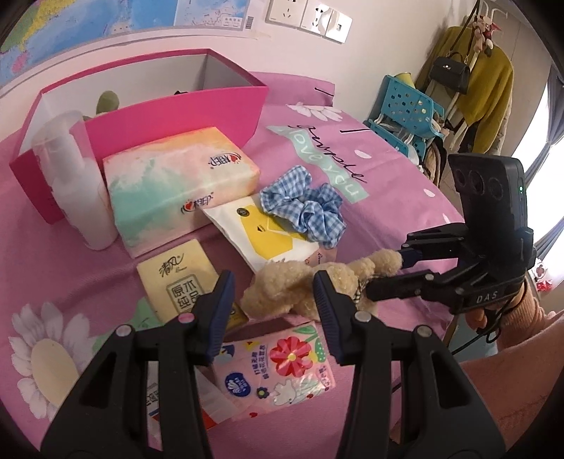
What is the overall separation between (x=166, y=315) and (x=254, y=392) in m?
0.073

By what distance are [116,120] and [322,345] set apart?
0.241 m

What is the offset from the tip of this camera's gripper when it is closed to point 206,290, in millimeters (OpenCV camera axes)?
(-45, 10, 4)

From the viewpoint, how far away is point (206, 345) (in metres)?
0.066

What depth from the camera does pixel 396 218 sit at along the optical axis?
27.6 centimetres

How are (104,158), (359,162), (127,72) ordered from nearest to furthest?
(104,158), (127,72), (359,162)

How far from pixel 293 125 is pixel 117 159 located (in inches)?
12.03

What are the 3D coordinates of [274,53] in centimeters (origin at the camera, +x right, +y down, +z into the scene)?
(0.2, -36.2, 36.5)

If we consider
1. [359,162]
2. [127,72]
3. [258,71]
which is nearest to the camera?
[127,72]

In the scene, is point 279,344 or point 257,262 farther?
point 257,262

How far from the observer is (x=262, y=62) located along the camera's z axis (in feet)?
1.213

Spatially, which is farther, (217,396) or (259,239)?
(259,239)

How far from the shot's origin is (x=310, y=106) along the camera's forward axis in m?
0.457

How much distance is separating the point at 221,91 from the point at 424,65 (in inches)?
46.57

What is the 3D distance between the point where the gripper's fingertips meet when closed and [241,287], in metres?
0.049

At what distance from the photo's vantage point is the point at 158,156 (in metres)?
0.155

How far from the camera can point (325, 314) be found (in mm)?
89

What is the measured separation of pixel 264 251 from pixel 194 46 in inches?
14.55

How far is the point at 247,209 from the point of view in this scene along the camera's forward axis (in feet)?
0.592

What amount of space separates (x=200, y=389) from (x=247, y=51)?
49.8cm

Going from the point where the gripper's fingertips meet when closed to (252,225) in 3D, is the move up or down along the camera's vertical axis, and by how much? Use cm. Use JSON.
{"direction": "up", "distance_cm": 3.2}

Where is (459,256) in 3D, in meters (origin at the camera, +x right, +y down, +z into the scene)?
(0.181, 0.034, 0.152)

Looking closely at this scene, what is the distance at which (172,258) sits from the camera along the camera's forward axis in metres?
0.142

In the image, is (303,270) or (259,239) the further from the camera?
(259,239)

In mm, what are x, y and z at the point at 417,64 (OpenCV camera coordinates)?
(691, -757, 652)

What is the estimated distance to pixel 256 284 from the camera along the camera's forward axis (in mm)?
123

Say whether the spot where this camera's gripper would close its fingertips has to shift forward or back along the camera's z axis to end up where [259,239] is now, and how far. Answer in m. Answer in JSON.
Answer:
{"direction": "forward", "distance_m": 0.030}
